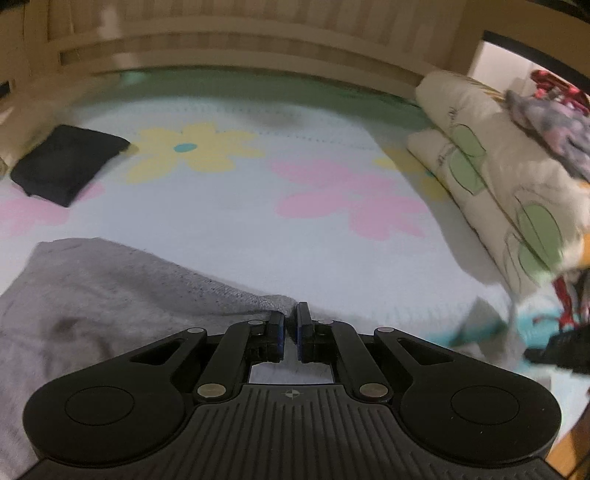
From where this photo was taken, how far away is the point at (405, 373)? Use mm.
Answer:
I'd say 68 mm.
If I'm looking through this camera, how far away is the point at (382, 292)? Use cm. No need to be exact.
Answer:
I'd say 30 cm.
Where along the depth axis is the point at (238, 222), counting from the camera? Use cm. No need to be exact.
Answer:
The camera is 34 cm from the point at (238, 222).
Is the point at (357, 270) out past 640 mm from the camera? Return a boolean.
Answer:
false
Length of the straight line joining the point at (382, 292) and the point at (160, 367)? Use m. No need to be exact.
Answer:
Straight line: 0.28 m.
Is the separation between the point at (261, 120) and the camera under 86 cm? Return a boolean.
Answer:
true
